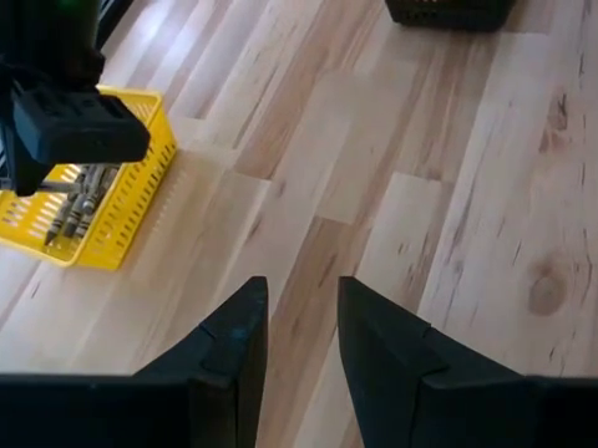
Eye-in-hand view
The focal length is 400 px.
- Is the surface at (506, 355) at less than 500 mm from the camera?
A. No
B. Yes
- B. Yes
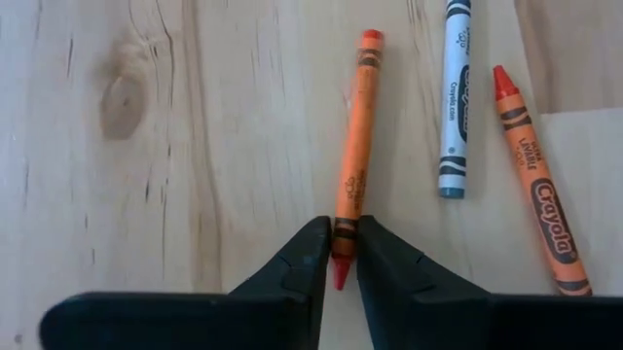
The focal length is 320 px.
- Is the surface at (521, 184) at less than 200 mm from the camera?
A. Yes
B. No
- A. Yes
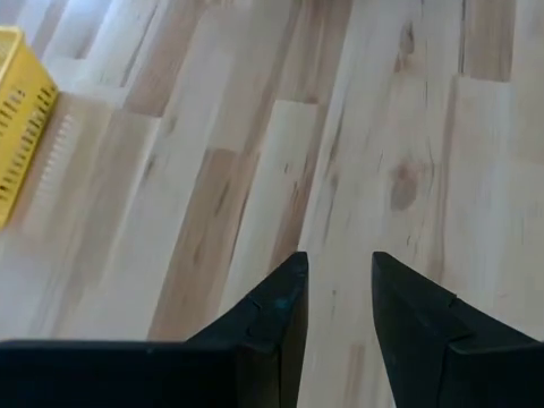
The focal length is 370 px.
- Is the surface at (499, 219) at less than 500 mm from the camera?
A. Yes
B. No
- A. Yes
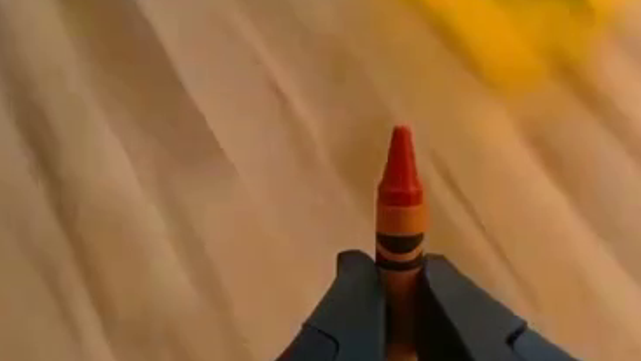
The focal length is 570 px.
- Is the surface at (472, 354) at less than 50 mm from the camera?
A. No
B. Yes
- A. No
